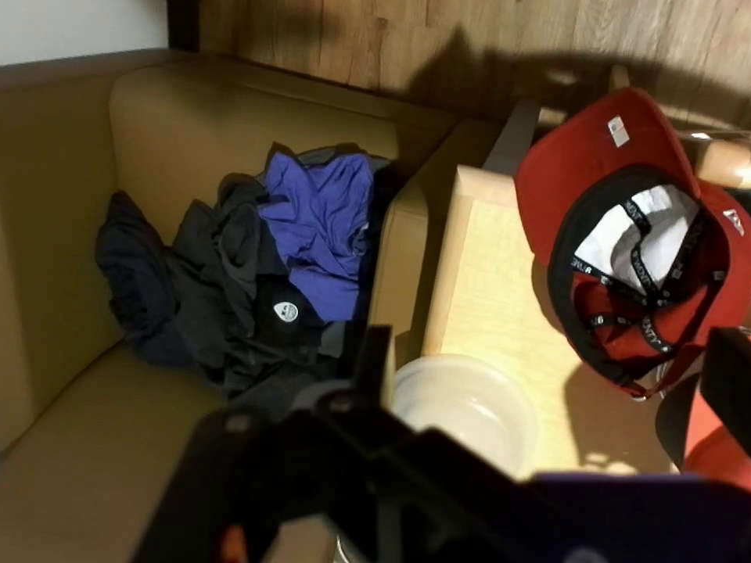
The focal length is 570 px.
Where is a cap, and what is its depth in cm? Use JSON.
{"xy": [644, 241], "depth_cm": 53.9}
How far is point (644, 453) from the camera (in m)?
0.697
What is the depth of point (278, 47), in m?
1.356
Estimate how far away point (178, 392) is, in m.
1.080
